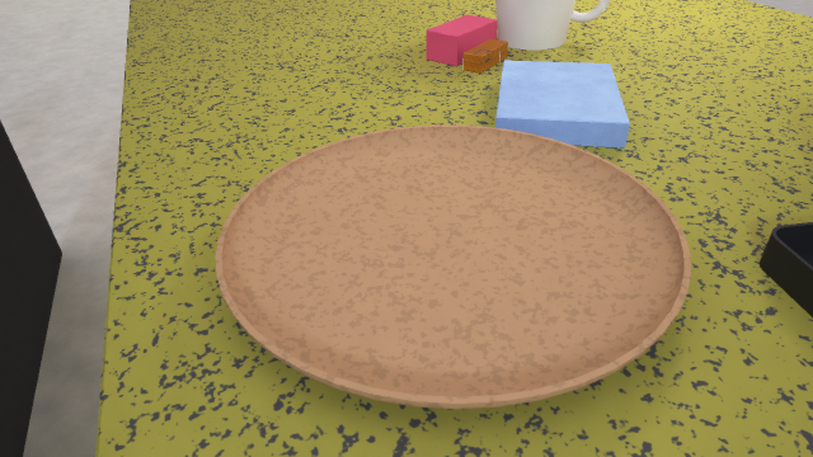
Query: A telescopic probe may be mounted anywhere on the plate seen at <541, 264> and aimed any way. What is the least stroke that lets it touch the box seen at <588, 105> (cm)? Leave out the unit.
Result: 1.4
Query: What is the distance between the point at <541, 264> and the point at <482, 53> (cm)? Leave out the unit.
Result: 31.5
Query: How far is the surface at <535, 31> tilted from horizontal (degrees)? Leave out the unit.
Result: 83
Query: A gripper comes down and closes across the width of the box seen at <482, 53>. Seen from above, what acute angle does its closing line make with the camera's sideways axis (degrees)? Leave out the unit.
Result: 37
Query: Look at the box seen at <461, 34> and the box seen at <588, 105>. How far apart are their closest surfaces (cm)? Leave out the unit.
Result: 6.0
